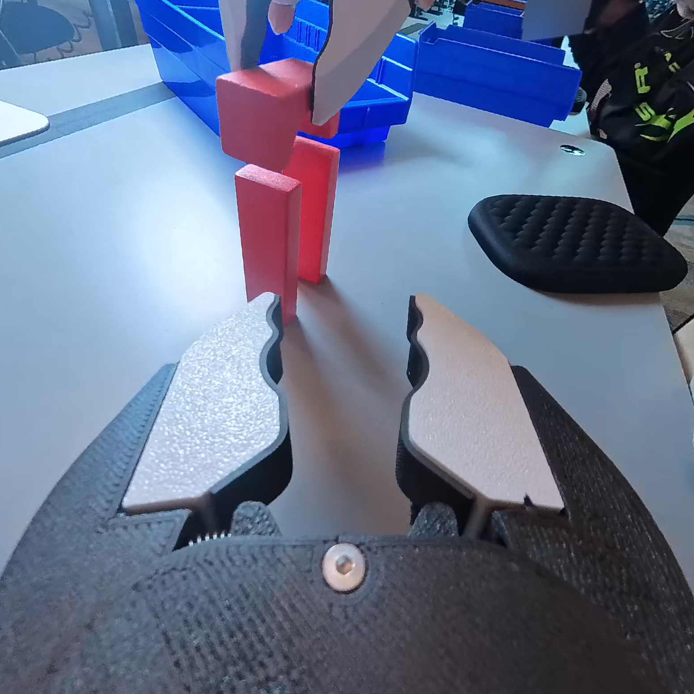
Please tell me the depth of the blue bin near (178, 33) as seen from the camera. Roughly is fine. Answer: 34 centimetres
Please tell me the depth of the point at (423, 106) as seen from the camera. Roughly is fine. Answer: 54 centimetres
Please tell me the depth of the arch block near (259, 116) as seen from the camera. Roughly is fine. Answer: 14 centimetres
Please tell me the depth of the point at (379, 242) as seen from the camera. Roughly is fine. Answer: 30 centimetres
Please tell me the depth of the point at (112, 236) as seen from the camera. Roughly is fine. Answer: 26 centimetres
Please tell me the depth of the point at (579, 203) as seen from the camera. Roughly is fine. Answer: 35 centimetres
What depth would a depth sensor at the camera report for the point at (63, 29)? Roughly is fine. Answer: 150 centimetres
